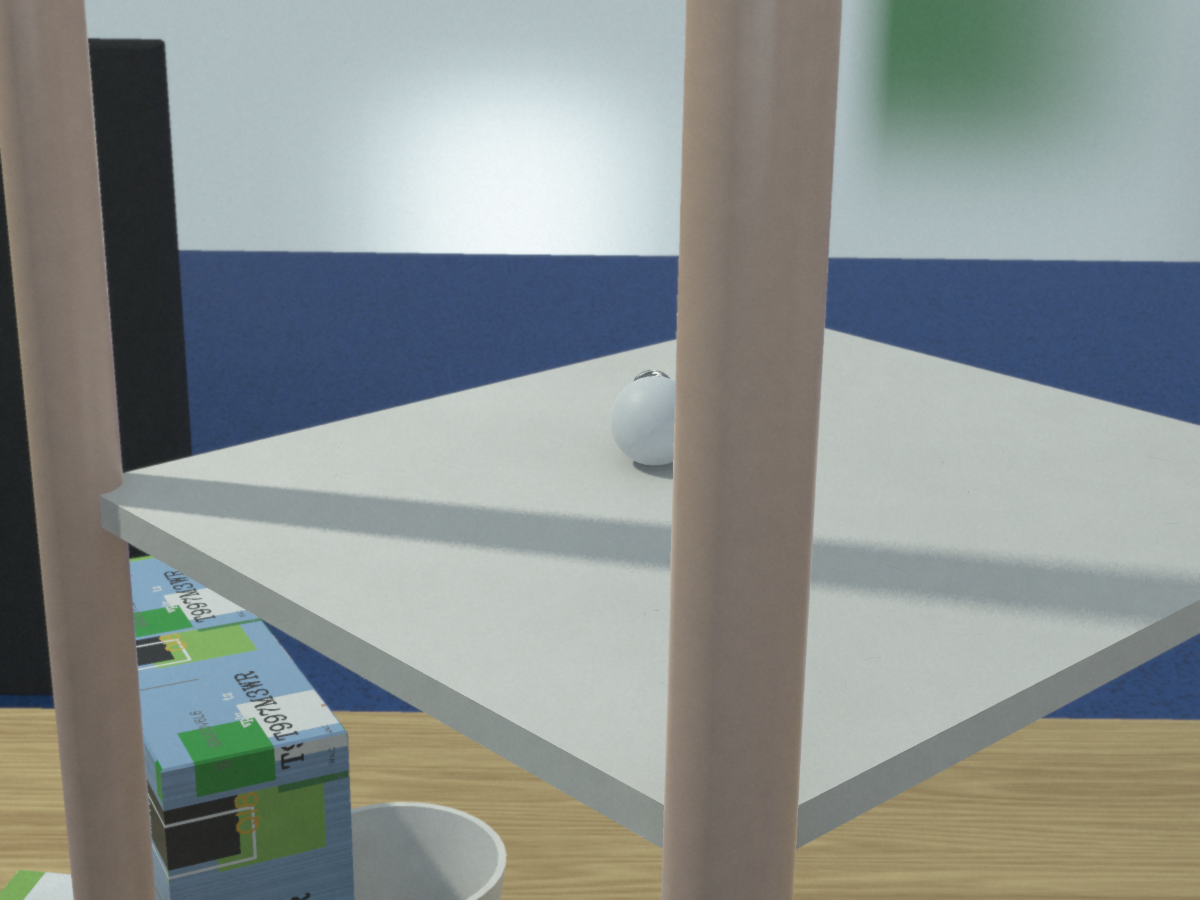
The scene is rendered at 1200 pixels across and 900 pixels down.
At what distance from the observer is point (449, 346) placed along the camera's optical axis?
13.296 ft

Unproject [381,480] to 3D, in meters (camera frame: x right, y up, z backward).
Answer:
(-0.053, -0.007, -0.430)

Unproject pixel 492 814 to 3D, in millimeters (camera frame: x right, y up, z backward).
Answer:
(-55, -188, -914)

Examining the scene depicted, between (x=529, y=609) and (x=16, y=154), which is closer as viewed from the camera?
(x=529, y=609)

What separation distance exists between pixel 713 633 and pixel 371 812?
0.496 meters

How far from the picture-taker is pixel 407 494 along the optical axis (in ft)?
1.383

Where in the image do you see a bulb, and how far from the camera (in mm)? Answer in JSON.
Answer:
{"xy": [645, 418], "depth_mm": 430}

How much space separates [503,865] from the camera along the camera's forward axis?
68.4 centimetres

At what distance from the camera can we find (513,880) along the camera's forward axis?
2.810 feet

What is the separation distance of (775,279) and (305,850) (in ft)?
1.207

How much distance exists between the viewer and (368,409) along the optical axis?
3598 millimetres

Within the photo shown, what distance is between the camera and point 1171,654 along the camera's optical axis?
255.0 cm

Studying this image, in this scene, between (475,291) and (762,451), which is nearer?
(762,451)

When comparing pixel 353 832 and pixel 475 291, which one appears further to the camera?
pixel 475 291

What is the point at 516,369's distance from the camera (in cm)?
388.3

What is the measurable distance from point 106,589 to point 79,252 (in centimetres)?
8.2

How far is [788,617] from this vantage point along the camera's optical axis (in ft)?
0.839

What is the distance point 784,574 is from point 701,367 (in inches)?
1.29
